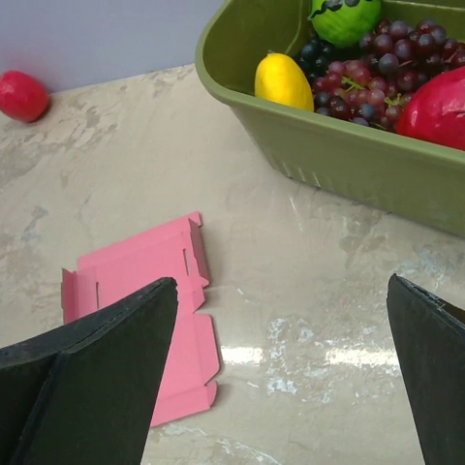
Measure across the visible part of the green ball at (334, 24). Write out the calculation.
True size ≈ 7.2 cm
Endpoints: (311, 24), (376, 24)
Apparent size = 376 - 311 = 65 px
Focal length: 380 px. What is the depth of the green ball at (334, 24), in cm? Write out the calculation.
Distance from the camera = focal length × true size / apparent size = 380 × 7.2 / 65 = 42.1 cm
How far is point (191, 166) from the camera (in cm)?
51.4
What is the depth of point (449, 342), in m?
0.09
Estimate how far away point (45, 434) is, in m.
0.07
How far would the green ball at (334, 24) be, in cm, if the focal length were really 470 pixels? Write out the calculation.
Distance from the camera = focal length × true size / apparent size = 470 × 7.2 / 65 = 52.1 cm
